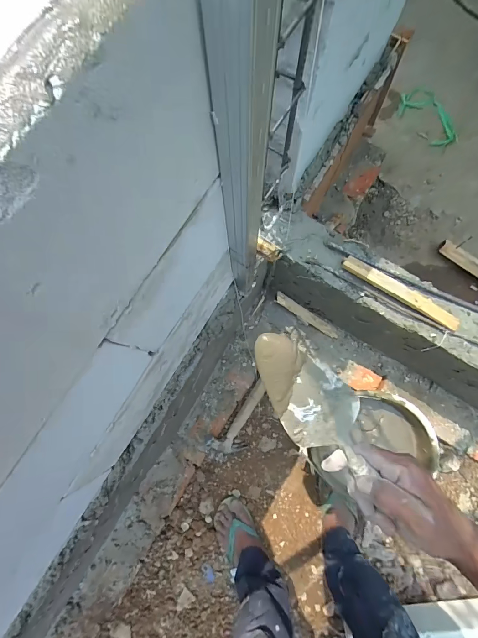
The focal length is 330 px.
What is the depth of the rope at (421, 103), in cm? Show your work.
Edges: (402, 93), (455, 142)
True span ≈ 29.0 cm
Span in pixels = √((455 − 402)² + (142 − 93)²) = 72 px
Distance = focal length × true span ÷ span in pixels = 330 × 29.0 ÷ 72 = 132.9 cm
